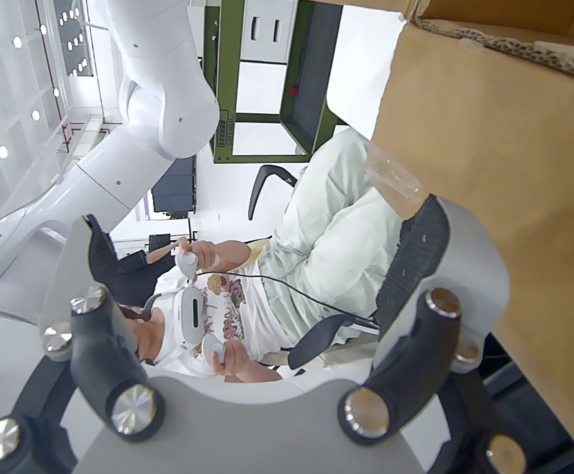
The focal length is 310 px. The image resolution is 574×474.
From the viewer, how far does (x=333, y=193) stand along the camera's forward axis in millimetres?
752

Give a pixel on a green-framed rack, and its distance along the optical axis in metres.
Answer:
(222,33), 0.642 metres

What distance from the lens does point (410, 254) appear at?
0.311 ft

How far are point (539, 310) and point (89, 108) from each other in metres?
7.744

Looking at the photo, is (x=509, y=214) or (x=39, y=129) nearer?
(x=509, y=214)

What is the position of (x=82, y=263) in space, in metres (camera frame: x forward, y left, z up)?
(0.090, 0.064, -0.008)

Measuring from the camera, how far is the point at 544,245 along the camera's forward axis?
0.138 m

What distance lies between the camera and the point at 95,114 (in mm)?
5998

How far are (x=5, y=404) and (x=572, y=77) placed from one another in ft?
1.148

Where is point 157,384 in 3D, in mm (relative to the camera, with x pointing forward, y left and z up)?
(64, 27, -30)

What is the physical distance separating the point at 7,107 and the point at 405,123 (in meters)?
6.605

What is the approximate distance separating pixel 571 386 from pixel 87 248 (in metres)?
0.200

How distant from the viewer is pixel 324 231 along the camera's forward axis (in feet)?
2.640

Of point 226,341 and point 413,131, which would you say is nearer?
point 413,131

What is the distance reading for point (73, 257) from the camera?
92 mm

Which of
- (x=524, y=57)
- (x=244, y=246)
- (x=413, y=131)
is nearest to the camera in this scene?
(x=524, y=57)

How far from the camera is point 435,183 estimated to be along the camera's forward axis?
188 millimetres

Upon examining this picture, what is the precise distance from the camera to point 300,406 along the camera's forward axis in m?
0.063
